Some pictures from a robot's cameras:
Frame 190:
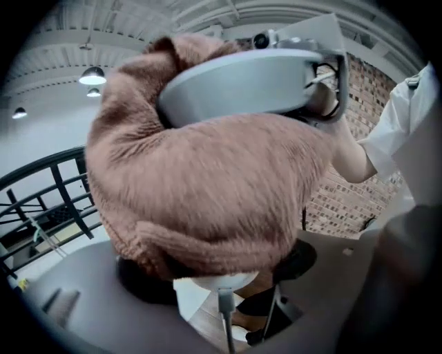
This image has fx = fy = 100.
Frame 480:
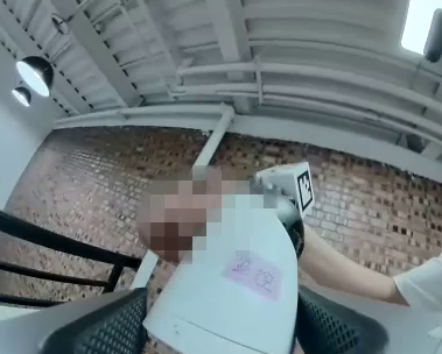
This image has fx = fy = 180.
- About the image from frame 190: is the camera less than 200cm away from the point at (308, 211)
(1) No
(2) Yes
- 2
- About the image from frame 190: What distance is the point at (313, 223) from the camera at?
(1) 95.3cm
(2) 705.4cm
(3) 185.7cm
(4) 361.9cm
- 1
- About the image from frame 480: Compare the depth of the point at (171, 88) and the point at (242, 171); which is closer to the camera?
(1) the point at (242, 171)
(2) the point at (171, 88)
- 1
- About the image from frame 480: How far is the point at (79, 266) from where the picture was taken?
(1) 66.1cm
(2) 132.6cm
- 2
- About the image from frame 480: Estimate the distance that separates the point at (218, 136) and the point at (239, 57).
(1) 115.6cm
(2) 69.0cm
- 2
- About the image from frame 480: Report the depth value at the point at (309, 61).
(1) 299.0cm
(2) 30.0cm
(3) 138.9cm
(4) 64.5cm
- 3
